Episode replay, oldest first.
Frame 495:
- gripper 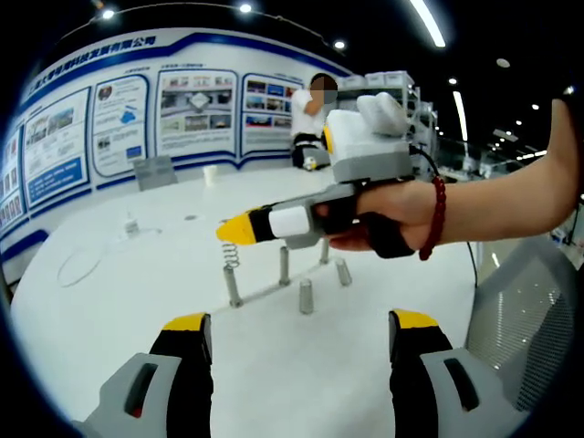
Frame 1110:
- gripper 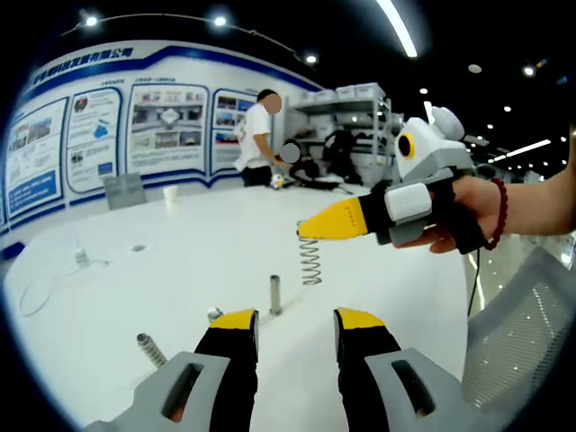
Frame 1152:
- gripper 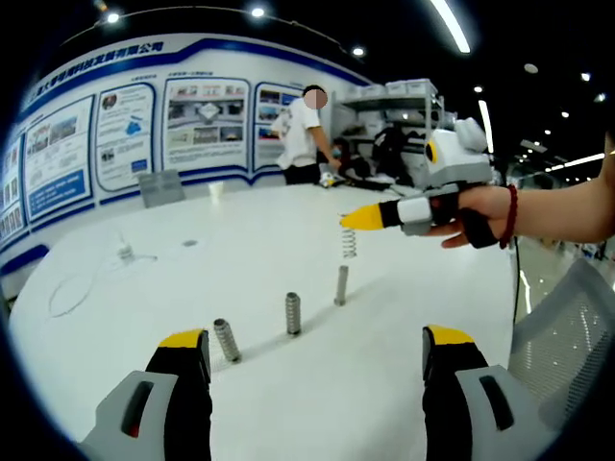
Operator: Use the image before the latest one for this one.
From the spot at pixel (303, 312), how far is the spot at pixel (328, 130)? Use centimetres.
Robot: They're about 267.3 cm apart.
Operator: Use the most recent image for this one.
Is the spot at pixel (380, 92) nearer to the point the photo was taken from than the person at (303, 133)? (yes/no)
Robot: no
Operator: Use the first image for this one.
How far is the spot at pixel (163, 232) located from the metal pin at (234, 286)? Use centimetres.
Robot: ~31.3 cm
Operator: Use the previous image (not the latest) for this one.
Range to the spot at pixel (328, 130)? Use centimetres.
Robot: Around 245.3 cm.
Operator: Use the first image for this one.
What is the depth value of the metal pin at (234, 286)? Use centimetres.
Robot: 20.6 cm, roughly.
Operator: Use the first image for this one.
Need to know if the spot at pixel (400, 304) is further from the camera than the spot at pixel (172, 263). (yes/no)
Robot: no
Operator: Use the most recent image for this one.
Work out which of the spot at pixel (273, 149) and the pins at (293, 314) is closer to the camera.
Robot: The pins at (293, 314) is closest.
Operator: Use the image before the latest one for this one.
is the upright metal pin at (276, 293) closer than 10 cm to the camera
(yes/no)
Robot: no
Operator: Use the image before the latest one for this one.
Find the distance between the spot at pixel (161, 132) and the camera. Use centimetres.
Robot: 152.5 cm, roughly.
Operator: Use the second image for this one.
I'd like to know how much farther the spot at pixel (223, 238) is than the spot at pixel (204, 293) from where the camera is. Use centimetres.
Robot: The gap is 19.5 cm.
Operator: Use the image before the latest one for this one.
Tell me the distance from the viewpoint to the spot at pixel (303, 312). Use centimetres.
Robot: Approximately 23.3 cm.
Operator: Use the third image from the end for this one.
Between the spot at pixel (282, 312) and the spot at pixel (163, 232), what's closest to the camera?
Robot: The spot at pixel (282, 312) is in front.
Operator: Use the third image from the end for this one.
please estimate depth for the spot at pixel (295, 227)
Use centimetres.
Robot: Its depth is about 14.0 cm.
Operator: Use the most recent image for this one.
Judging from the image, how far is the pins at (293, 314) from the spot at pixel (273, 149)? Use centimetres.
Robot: About 239.9 cm apart.
